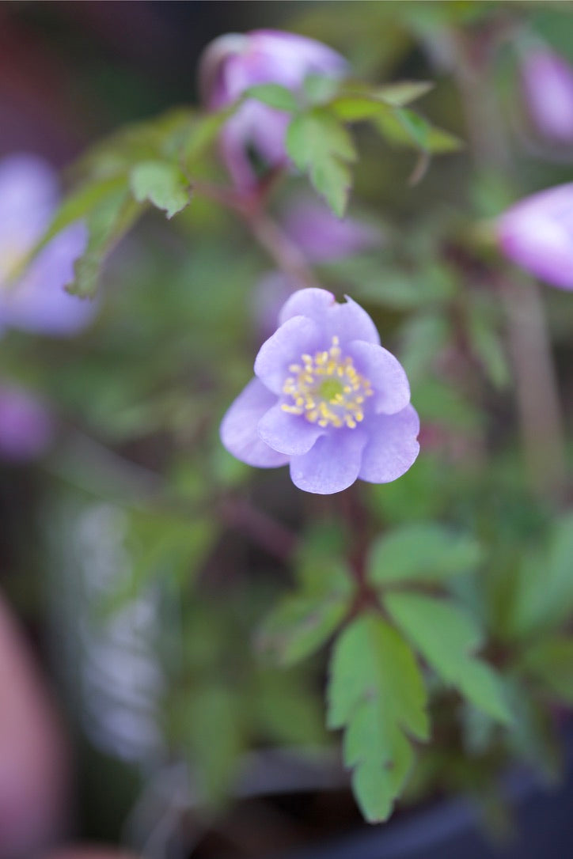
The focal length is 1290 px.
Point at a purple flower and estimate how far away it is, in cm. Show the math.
Location: (325, 399)
Edges: (294, 293), (348, 486)
Span in the image = √((348 − 294)² + (486 − 293)²) = 200 px
Physical span ≈ 2.7 cm
Depth = focal length × physical span / span in the image = 1290 × 2.7 / 200 = 17.4 cm
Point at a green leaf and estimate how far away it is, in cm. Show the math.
Location: (375, 710)
Edges: (370, 614), (384, 819)
Span in the image = √((384 − 370)² + (819 − 614)²) = 205 px
Physical span ≈ 2.8 cm
Depth = focal length × physical span / span in the image = 1290 × 2.8 / 205 = 17.6 cm
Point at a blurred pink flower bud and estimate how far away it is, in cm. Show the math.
Location: (254, 70)
Edges: (233, 181), (280, 32)
Span in the image = √((280 − 233)² + (181 − 32)²) = 156 px
Physical span ≈ 2.5 cm
Depth = focal length × physical span / span in the image = 1290 × 2.5 / 156 = 20.7 cm
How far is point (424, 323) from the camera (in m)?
0.201
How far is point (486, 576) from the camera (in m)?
0.210
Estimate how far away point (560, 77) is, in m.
0.255
